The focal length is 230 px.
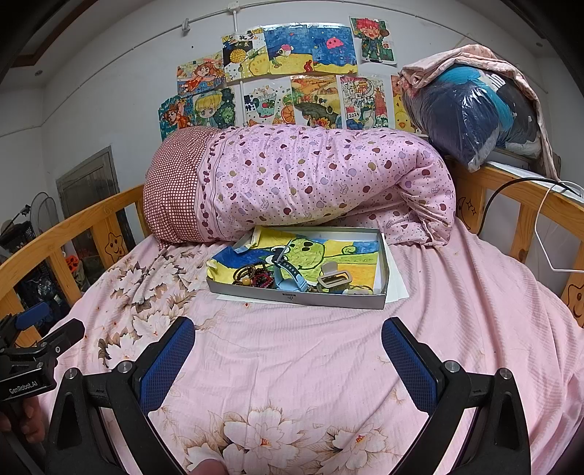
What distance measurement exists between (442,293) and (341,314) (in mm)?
191

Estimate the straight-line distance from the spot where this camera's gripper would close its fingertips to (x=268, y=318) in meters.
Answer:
0.252

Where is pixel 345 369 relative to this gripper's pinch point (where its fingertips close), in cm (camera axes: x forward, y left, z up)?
(12.7, -7.3, -11.2)

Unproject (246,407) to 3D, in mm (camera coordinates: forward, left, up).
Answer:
(221, 50, -184)

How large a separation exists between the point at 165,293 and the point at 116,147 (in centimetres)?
140.5

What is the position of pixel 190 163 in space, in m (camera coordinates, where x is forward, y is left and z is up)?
(0.586, 0.291, 0.272)

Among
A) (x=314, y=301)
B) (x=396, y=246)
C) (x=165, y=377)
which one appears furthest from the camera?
(x=396, y=246)

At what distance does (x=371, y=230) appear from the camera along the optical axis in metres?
0.531

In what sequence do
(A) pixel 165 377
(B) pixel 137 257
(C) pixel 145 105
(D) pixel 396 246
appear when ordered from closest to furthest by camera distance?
(A) pixel 165 377 < (D) pixel 396 246 < (B) pixel 137 257 < (C) pixel 145 105

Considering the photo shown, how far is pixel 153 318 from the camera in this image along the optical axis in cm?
37.7

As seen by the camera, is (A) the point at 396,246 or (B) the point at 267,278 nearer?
(B) the point at 267,278

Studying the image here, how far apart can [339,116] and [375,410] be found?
1.286 meters

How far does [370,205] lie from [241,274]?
1.238 feet

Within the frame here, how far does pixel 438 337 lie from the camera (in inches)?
10.01

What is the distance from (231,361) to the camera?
28.9 centimetres

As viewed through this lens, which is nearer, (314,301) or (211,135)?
(314,301)

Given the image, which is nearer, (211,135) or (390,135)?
(390,135)

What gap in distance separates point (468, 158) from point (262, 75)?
110.4 centimetres

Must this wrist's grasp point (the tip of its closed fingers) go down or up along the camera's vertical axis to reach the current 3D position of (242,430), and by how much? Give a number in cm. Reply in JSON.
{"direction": "down", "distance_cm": 16.1}

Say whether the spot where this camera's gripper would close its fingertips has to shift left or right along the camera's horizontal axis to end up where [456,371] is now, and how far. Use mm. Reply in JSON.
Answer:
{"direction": "right", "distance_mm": 62}

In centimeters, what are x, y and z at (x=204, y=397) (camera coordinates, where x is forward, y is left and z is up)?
(23.2, 10.7, -18.3)

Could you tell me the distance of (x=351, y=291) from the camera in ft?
1.164

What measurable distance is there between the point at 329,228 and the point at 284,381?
40.5 centimetres

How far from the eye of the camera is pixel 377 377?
0.770ft

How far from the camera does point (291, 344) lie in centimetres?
31.0

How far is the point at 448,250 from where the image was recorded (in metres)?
0.430

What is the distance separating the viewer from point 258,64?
90.2 cm
